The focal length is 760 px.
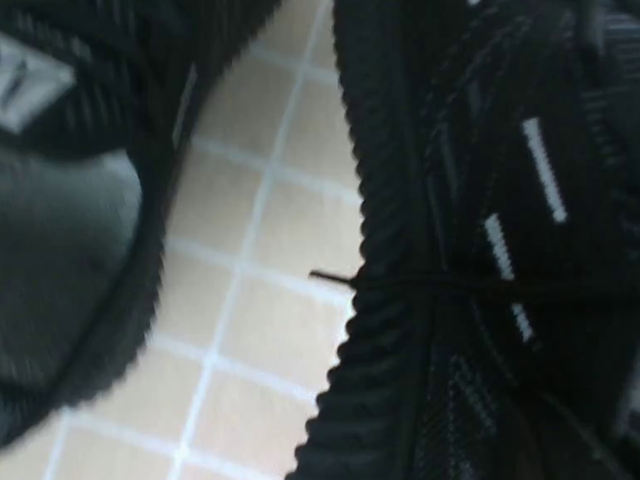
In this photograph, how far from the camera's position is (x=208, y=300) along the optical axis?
0.30 meters

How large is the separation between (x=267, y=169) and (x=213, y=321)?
2.55 inches

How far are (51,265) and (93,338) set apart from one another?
0.171 feet

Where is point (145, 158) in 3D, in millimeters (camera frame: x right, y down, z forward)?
(-49, -23, 210)

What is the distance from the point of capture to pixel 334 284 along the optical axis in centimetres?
30.4

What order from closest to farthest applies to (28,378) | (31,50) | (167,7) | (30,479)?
1. (31,50)
2. (167,7)
3. (28,378)
4. (30,479)

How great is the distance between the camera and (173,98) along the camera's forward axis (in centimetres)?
22.3

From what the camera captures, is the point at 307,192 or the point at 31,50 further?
the point at 307,192

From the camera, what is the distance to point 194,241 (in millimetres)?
299

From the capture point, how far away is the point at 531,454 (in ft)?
0.31

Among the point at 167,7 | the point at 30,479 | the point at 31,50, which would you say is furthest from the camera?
the point at 30,479

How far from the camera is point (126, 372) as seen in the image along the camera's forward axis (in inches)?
11.79

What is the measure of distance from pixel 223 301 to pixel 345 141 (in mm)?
80

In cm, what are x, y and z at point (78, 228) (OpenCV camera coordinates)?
(-8.7, -0.4, 26.8)

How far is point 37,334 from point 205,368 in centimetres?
7.0

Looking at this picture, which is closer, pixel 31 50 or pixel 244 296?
pixel 31 50

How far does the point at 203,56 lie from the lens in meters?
0.24

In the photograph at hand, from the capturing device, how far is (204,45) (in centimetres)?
23.8

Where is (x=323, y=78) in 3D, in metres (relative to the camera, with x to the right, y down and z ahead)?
(0.001, -0.063, 0.300)

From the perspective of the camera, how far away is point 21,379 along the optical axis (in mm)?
256

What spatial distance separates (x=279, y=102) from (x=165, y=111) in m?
0.09

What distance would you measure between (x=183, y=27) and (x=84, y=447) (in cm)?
17.4

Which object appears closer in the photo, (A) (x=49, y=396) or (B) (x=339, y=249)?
(A) (x=49, y=396)
